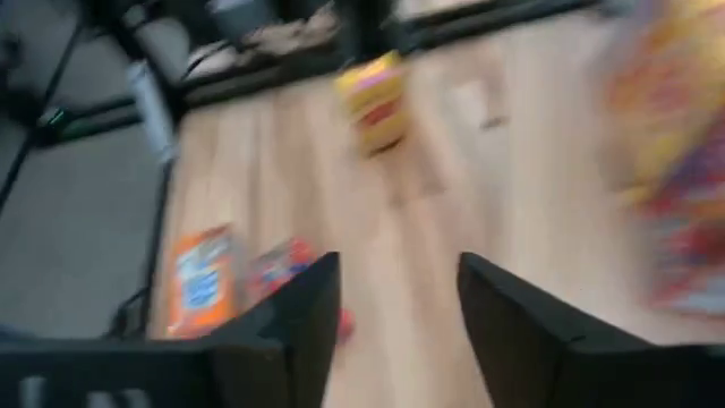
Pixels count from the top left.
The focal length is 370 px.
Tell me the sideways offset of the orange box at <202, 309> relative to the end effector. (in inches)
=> left by 7.5
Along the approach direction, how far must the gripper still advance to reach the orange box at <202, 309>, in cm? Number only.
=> 23.8
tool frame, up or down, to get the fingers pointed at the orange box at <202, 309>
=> down
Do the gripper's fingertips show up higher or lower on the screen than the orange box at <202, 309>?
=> higher
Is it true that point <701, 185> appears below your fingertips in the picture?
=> no
